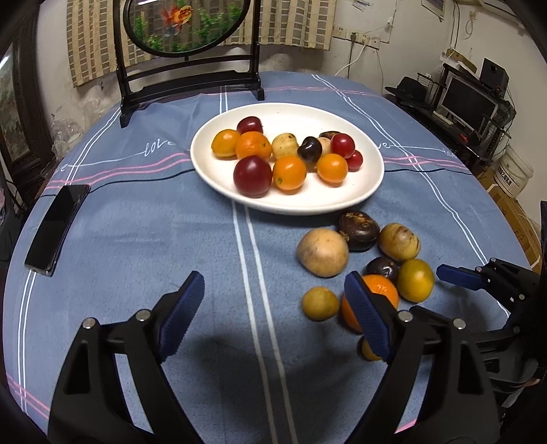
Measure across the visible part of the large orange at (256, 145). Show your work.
Real span ≈ 4.2 cm
Opposite edges: (236, 144), (271, 146)
Span in the image = √((271 - 236)² + (146 - 144)²) = 35 px
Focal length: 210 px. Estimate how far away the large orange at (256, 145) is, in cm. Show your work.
Depth = focal length × real span / span in the image = 210 × 4.2 / 35 = 25.2 cm
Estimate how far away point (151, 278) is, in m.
0.163
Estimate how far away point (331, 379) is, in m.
0.119
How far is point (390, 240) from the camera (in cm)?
17.3
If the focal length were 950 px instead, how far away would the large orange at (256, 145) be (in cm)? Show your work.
Depth = focal length × real span / span in the image = 950 × 4.2 / 35 = 114.0 cm
